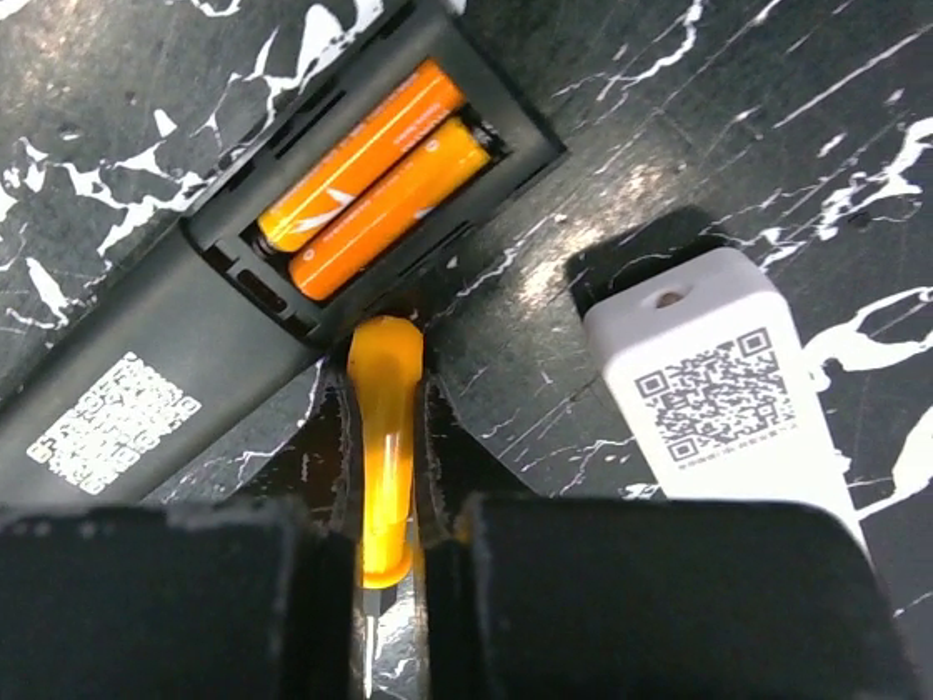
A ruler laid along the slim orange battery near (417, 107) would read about 1.7 inches.
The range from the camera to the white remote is 4.8 inches.
